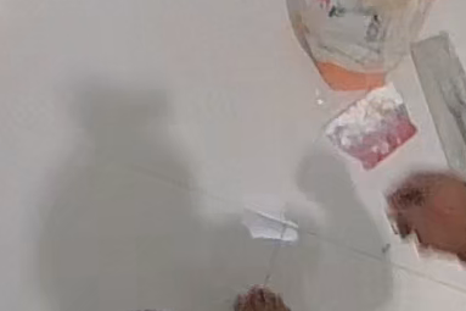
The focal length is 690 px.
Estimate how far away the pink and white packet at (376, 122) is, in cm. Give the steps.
Edge pixels: (337, 150), (402, 98)
True size ≈ 17.4 cm
Size in the image = √((402 − 337)² + (150 − 98)²) = 83 px
Depth = focal length × true size ÷ size in the image = 690 × 17.4 ÷ 83 = 144.7 cm
